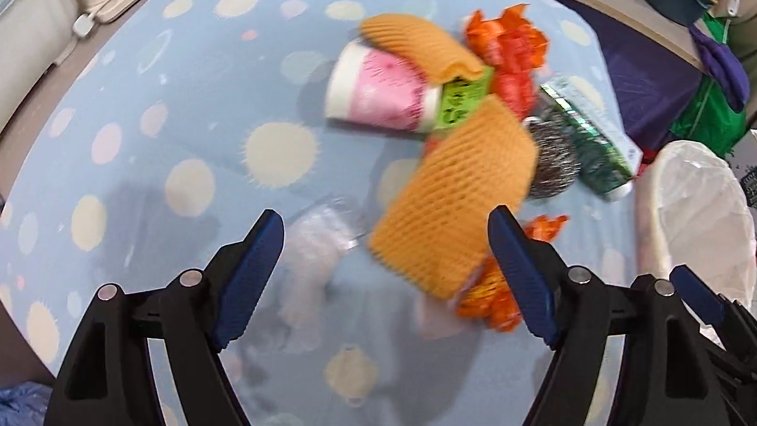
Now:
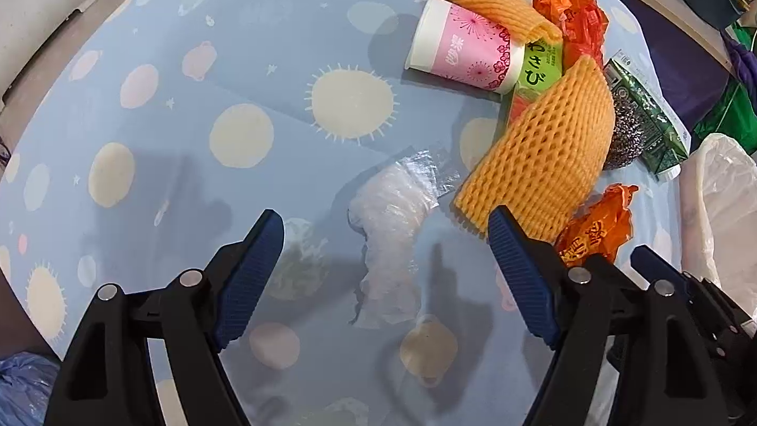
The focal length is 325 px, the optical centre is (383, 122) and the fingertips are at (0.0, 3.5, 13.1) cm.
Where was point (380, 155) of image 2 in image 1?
[305, 201]
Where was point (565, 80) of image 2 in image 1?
[468, 123]
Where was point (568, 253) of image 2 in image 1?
[480, 289]
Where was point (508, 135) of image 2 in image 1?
[415, 180]
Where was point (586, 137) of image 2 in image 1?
[493, 178]
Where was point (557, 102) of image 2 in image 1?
[459, 146]
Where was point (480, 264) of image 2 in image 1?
[397, 298]
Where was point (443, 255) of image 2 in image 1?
[360, 291]
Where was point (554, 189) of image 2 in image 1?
[461, 231]
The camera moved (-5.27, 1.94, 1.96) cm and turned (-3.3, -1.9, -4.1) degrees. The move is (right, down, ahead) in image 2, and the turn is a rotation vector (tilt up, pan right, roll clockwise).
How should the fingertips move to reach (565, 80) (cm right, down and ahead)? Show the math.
Match in image 1: (468, 123)
Lens distortion: too large to triangulate
Estimated depth ≈ 17.9 cm
Right of the camera ≈ 11.4 cm
Down from the camera ≈ -2.6 cm
From the fingertips = (right, down, depth) − fingertips = (11.4, -2.6, 17.9) − (0.0, 3.5, 13.1) = (11.4, -6.1, 4.8) cm
Would closing now pinch that exact spot? no
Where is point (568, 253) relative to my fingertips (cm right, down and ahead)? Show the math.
Match in image 1: (480, 289)
Lens distortion: too large to triangulate
Estimated depth ≈ 16.4 cm
Right of the camera ≈ 11.3 cm
Down from the camera ≈ 8.0 cm
From the fingertips = (right, down, depth) − fingertips = (11.3, 8.0, 16.4) − (0.0, 3.5, 13.1) = (11.3, 4.5, 3.3) cm
Would closing now pinch that exact spot? no
